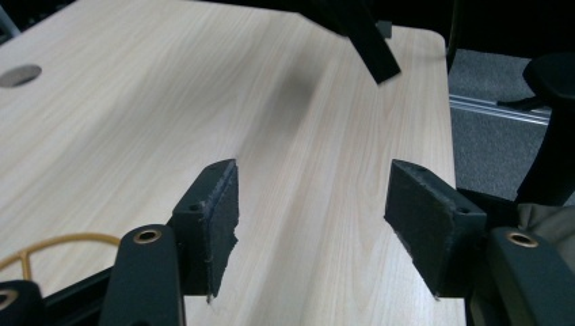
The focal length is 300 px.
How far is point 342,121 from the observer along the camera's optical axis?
1.023 ft

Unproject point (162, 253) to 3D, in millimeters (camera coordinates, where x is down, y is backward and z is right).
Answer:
(19, -62, -26)

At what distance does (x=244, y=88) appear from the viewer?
34.6 centimetres

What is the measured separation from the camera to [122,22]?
0.452 m

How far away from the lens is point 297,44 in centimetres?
40.8

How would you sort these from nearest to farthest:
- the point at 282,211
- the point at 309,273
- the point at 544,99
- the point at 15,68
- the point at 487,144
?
1. the point at 309,273
2. the point at 282,211
3. the point at 544,99
4. the point at 15,68
5. the point at 487,144

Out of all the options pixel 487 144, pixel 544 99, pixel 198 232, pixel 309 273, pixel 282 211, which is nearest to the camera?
pixel 198 232

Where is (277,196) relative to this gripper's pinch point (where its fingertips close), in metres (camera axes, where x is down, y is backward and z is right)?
(0.021, -0.142, -0.019)

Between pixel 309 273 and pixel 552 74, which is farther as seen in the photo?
pixel 552 74

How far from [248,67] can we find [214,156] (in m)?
0.150

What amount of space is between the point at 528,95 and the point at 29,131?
1.763m

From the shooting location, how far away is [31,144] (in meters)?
0.296

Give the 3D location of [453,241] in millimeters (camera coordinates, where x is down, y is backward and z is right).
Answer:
(19, -70, 40)

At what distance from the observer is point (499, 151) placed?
1148mm

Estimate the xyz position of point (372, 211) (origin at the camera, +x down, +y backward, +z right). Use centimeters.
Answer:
(4.0, -24.6, 7.1)

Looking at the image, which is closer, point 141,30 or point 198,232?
point 198,232

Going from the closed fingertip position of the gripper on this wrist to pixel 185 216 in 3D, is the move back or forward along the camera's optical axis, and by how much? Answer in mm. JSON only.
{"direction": "back", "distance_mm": 43}

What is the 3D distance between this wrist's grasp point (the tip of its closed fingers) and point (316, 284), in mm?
125

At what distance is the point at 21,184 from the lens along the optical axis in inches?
10.45

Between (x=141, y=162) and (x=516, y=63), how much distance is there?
1885 millimetres

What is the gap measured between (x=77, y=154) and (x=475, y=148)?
1290 millimetres

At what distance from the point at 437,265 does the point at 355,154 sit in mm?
214

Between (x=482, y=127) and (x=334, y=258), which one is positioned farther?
(x=482, y=127)

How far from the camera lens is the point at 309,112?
0.321 meters

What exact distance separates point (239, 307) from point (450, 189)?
0.171 metres

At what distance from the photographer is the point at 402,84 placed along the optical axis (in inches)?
13.79

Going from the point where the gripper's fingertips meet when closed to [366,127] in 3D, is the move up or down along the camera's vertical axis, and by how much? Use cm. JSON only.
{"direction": "up", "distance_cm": 4.5}
